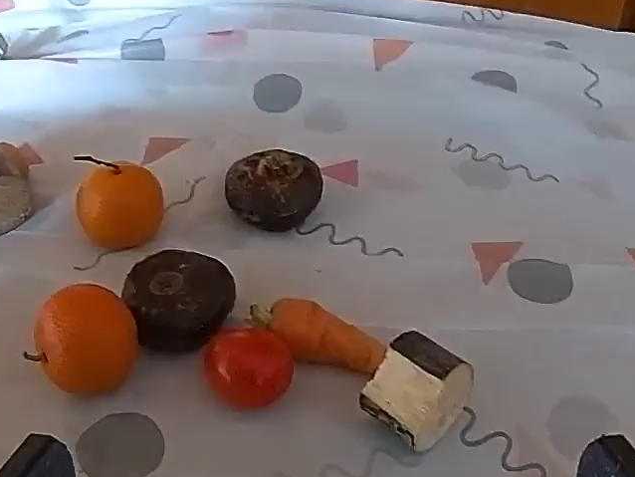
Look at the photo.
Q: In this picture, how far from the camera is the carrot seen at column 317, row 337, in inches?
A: The depth is 8.6 in.
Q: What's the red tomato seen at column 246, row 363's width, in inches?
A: I'd put it at 1.2 in.
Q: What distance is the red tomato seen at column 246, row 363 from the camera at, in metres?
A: Its depth is about 0.200 m.
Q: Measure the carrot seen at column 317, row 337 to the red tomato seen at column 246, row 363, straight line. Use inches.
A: Roughly 1.2 in.
